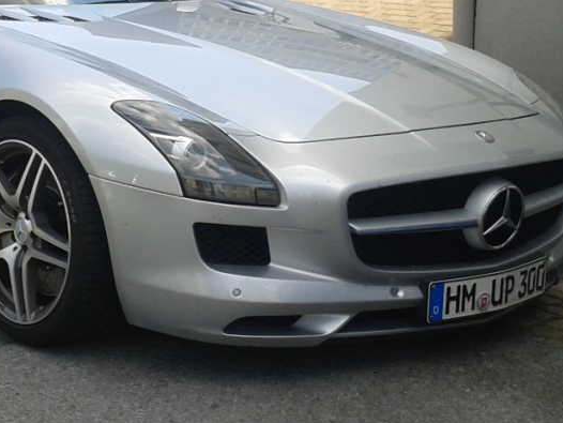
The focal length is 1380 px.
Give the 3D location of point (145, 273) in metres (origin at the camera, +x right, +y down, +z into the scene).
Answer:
(-0.38, 0.17, 3.86)

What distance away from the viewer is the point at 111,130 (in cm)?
391

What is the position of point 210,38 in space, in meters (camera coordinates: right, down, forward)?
(-0.24, -0.59, 4.67)

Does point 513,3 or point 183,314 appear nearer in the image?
point 183,314

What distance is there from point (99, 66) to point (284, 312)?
99 centimetres

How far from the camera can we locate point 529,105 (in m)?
4.66

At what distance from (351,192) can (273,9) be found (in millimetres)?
1807

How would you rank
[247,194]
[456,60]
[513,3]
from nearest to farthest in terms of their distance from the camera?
[247,194]
[456,60]
[513,3]

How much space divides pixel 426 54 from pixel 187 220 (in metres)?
1.56

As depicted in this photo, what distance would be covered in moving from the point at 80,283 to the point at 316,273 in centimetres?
68

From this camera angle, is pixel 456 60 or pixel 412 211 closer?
pixel 412 211

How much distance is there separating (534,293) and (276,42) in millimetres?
1221

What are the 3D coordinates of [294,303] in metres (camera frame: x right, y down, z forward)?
(0.03, 0.25, 3.80)

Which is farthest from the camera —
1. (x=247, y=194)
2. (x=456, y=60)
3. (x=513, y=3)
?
(x=513, y=3)

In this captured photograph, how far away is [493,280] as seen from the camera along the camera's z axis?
4.08 meters

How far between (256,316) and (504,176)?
0.91 metres

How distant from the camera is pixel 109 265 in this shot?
3.95 m

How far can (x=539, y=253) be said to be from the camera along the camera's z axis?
14.0ft

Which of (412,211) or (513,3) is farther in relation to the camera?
(513,3)

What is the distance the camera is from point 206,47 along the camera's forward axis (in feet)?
14.9

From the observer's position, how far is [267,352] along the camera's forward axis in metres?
4.24

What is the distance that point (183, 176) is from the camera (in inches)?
149

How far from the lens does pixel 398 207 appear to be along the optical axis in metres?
3.94
